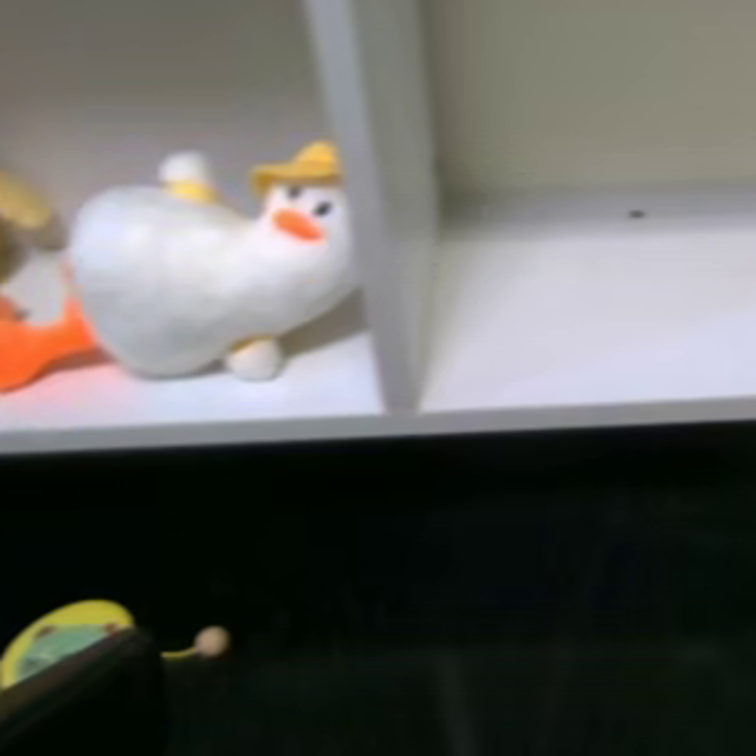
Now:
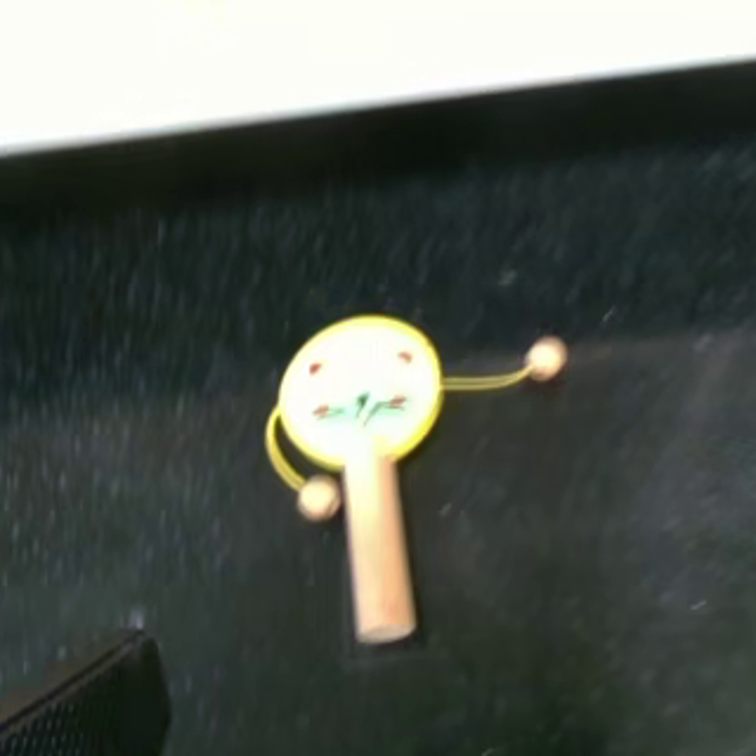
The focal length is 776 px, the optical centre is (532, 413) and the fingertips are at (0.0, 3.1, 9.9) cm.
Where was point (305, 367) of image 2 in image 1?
[39, 629]
